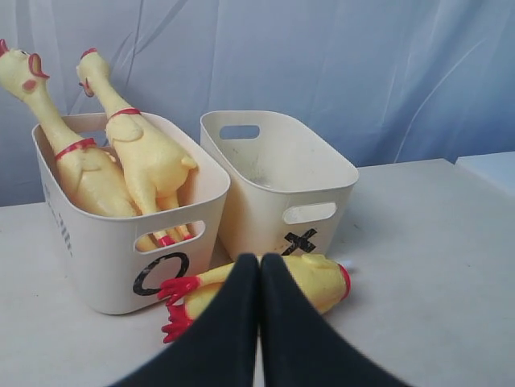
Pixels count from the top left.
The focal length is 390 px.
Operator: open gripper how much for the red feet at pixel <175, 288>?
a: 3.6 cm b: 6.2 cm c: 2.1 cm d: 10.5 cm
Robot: c
